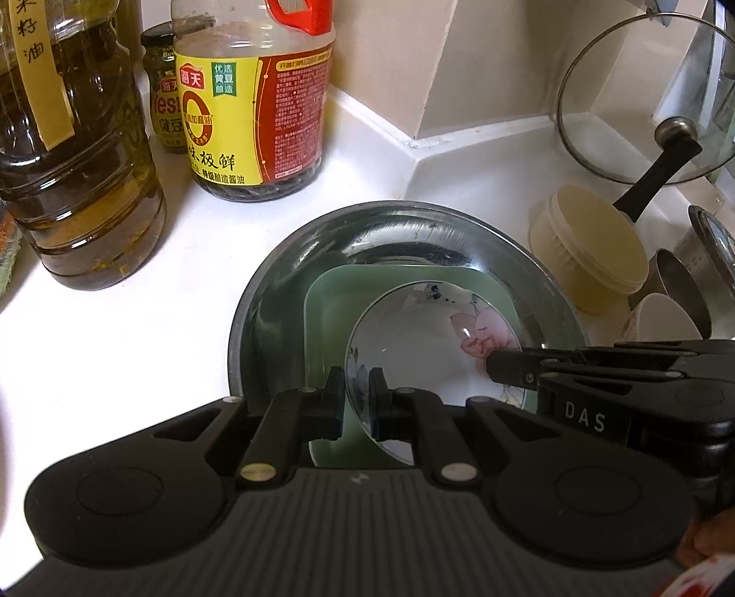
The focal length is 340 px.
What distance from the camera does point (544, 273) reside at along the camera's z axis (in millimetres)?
211

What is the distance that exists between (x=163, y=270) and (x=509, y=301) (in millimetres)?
237

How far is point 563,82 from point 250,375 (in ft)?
1.319

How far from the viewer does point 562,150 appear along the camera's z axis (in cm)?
39.7

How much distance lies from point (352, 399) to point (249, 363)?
52 mm

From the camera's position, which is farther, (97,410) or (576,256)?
(576,256)

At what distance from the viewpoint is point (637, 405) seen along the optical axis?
7.0 cm

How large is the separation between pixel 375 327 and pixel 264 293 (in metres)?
0.061

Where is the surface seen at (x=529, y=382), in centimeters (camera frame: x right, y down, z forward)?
(8.7, 4.6, 15.8)

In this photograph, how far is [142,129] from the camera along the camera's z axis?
16.6 centimetres

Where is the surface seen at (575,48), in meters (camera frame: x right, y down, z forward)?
(0.238, -0.270, 0.250)

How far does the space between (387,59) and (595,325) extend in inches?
10.66

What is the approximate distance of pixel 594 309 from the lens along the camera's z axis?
0.241m

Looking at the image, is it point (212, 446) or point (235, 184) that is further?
point (235, 184)

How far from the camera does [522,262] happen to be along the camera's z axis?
217 millimetres

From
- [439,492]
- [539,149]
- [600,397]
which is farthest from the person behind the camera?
[539,149]

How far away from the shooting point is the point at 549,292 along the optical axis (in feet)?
0.678

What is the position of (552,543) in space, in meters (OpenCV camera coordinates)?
(0.030, 0.038, 0.036)

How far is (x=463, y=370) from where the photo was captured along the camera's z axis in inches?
7.43

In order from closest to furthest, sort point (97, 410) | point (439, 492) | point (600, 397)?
point (439, 492) → point (600, 397) → point (97, 410)

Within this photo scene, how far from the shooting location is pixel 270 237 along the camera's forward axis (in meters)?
0.238

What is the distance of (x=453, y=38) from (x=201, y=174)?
0.656ft
